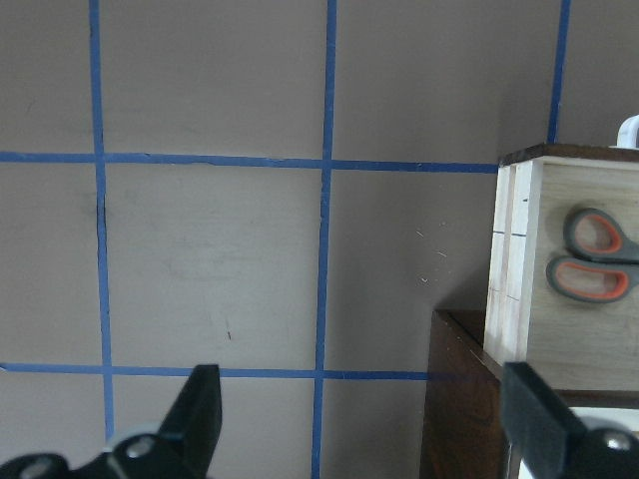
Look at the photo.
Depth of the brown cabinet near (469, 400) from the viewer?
0.397m
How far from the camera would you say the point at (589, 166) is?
0.366m
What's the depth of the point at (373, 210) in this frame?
0.501m
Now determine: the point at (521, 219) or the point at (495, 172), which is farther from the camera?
the point at (495, 172)
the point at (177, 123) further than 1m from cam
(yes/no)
no
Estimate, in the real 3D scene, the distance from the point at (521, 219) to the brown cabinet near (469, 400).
0.161m
